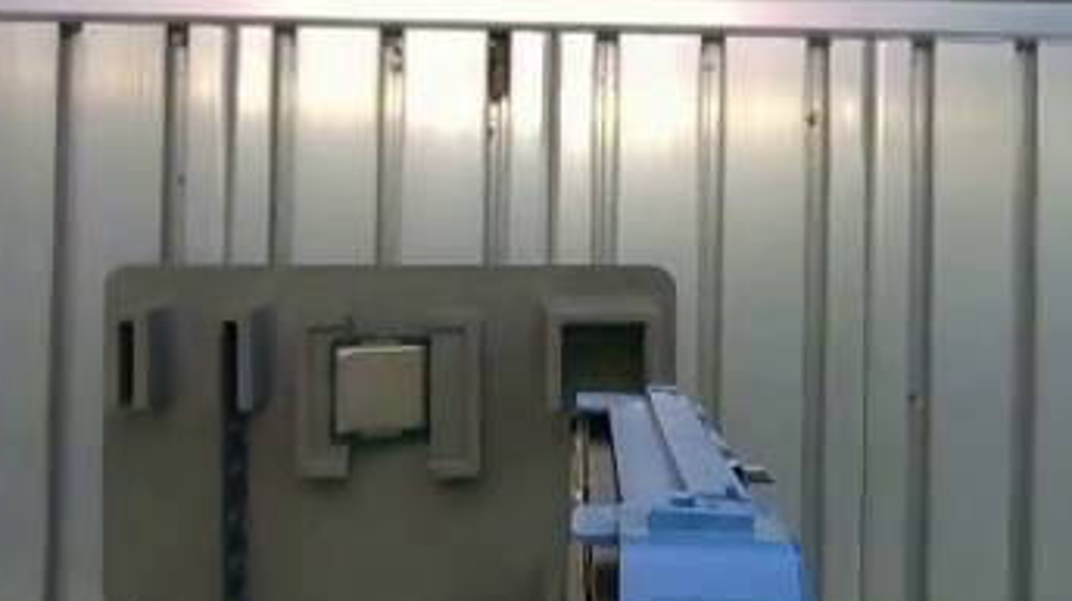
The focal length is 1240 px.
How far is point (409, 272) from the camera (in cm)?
45.0
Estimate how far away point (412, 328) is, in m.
0.448
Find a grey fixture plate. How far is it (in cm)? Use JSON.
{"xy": [412, 583], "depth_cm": 44.8}
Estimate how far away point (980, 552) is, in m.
0.463
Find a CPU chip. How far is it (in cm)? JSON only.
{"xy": [381, 393], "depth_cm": 44.1}
